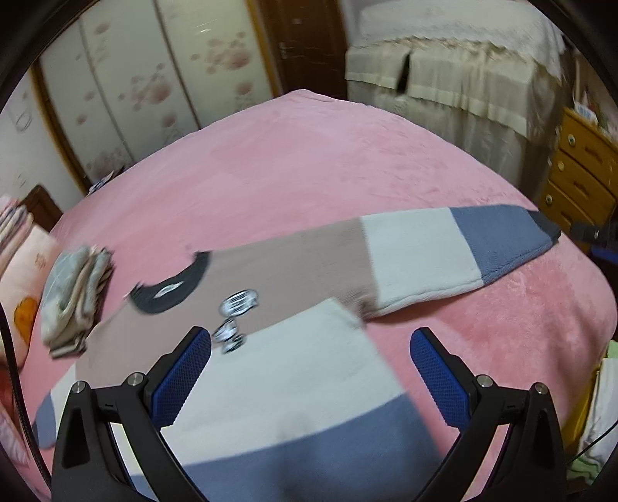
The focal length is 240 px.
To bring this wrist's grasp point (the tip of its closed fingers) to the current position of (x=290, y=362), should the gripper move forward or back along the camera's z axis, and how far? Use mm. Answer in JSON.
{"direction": "forward", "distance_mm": 81}

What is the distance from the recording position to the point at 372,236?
294 millimetres

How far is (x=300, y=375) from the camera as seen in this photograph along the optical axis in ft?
0.66

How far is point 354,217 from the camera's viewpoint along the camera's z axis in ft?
1.07

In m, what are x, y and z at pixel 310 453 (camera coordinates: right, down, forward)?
(0.002, 0.162, 0.154)

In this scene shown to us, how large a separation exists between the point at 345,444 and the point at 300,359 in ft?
0.30

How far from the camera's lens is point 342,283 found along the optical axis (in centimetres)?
25.7

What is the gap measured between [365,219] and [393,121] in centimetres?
40.6

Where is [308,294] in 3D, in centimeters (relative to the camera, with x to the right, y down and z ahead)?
(0.0, 3.5, 25.9)

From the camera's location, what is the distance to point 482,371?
0.17 metres

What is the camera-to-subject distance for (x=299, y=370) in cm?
20.6

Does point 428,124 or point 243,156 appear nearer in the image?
point 243,156

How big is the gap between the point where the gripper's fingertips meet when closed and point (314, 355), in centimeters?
9.8

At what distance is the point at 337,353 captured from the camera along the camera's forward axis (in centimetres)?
21.0

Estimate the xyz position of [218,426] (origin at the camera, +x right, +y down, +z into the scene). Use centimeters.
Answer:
(-8.7, 15.9, 17.9)

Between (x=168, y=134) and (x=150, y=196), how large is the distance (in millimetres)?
1362

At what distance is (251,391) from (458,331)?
21.6 cm

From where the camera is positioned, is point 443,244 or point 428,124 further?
point 428,124

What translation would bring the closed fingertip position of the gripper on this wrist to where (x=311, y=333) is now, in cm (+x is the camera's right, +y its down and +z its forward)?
(0.4, 3.6, 9.7)

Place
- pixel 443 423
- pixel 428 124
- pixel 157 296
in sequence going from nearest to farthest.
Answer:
pixel 443 423 < pixel 157 296 < pixel 428 124

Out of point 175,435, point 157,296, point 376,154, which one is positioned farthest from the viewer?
point 376,154

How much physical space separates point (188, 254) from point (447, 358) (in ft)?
1.26

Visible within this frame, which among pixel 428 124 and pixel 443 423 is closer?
pixel 443 423

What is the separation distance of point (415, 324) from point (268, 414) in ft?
0.55

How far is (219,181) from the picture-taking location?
1.674 feet

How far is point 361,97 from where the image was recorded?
132.1cm

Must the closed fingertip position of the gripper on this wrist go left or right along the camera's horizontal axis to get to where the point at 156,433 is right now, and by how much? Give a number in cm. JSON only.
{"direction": "left", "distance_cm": 3.8}
